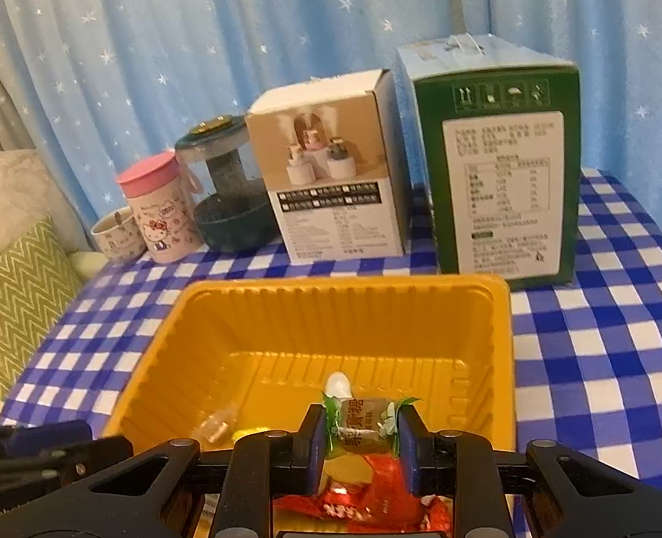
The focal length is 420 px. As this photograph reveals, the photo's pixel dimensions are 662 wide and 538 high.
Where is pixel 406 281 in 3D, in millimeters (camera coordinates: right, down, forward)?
(54, 9, 301)

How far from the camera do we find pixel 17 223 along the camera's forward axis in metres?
0.991

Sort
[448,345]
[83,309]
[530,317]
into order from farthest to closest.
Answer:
[83,309] → [530,317] → [448,345]

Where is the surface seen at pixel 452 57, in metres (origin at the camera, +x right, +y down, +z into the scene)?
(0.099, -0.183, 0.323)

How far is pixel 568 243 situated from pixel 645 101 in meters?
0.363

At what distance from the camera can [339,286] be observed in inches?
12.47

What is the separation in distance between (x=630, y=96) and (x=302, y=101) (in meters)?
0.474

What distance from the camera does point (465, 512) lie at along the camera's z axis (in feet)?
0.193

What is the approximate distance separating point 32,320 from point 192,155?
2.813 feet

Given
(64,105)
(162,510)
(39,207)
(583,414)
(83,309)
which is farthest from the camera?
(39,207)

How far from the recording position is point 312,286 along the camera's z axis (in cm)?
32.4

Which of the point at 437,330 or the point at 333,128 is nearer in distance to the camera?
the point at 437,330

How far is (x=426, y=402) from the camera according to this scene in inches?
11.51

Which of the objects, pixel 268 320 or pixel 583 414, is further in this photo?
pixel 268 320

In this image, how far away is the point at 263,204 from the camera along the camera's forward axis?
0.509m

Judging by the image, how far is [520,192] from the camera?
0.309 m

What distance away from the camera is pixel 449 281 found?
0.950ft

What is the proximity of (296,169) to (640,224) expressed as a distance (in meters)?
0.390

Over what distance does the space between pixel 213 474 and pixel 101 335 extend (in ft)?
1.533

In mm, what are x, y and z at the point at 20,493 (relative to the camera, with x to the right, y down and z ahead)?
(-116, 76, 109)

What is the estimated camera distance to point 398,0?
46.3 centimetres

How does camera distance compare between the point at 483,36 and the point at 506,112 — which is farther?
the point at 483,36

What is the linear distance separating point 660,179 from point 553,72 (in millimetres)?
443
